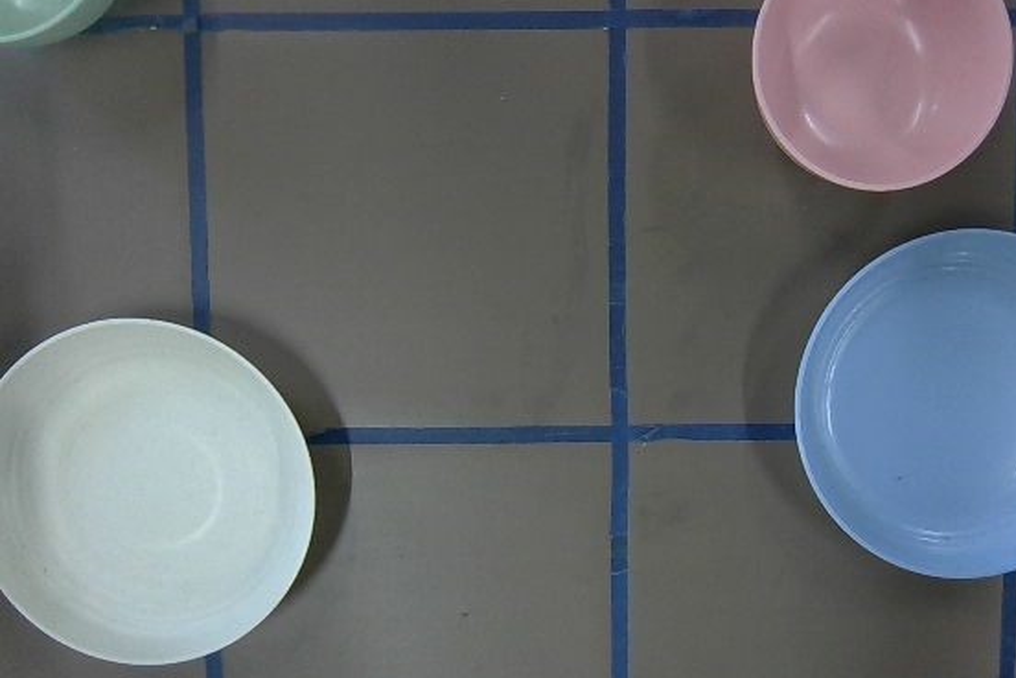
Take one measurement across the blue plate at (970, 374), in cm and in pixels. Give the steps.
Real size ≈ 20.1 cm
Edge pixels: (968, 231), (968, 577)
Apparent size = 577 - 231 = 346 px
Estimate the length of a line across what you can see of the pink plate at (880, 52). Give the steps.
Real size ≈ 13.3 cm
Edge pixels: (753, 72), (1009, 72)
Apparent size = 1009 - 753 = 256 px
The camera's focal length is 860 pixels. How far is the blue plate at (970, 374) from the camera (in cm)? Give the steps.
Depth = focal length · real size / apparent size = 860 · 20.1 / 346 = 50.0 cm
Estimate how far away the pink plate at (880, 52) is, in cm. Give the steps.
Depth = focal length · real size / apparent size = 860 · 13.3 / 256 = 44.7 cm
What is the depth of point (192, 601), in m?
0.511
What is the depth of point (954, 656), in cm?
52.5
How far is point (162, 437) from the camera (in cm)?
50.4
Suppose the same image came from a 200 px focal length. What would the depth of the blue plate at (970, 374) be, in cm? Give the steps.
Depth = focal length · real size / apparent size = 200 · 20.1 / 346 = 11.6 cm
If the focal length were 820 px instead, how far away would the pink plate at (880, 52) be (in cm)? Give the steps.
Depth = focal length · real size / apparent size = 820 · 13.3 / 256 = 42.6 cm
